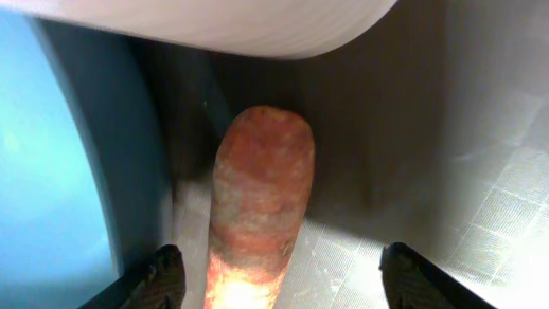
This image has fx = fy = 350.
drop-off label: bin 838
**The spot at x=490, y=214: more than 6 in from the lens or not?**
No

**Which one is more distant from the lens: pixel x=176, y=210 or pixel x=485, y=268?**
pixel x=176, y=210

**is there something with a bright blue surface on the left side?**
yes, there is

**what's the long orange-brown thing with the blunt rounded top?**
it looks like a carrot, maybe a toy one.

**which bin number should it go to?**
it should go to bin 838.

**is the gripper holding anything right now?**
no, its black fingertips are open and nothing is gripped between them.

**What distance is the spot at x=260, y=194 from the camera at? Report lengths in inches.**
3.4

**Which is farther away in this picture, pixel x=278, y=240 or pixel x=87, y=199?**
pixel x=87, y=199

